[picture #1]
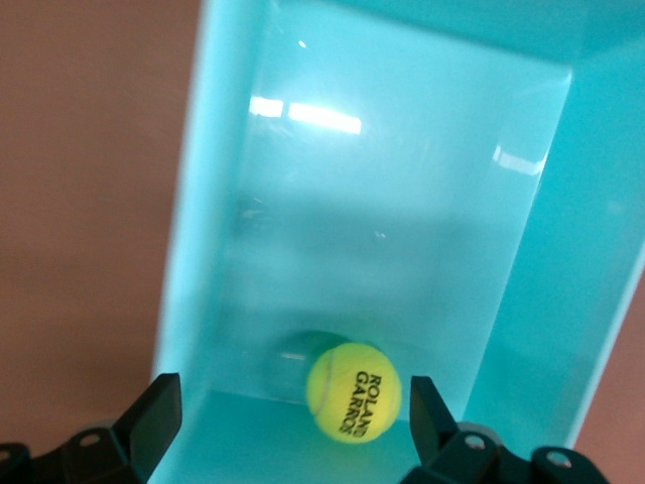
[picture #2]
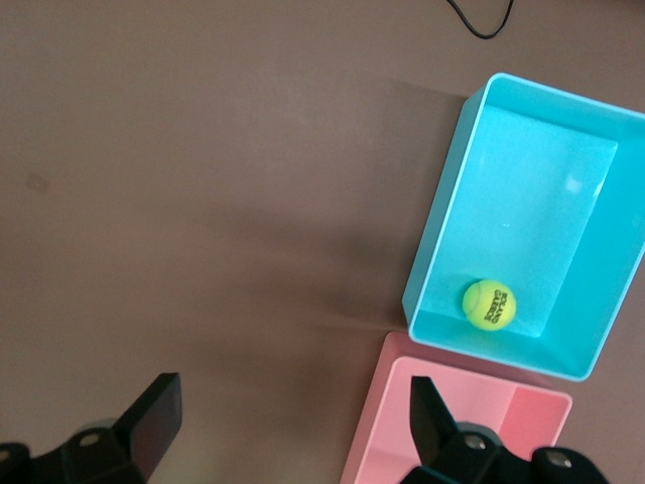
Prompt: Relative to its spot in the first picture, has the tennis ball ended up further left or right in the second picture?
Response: Right

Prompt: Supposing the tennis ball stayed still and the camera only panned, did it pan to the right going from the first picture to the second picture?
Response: No

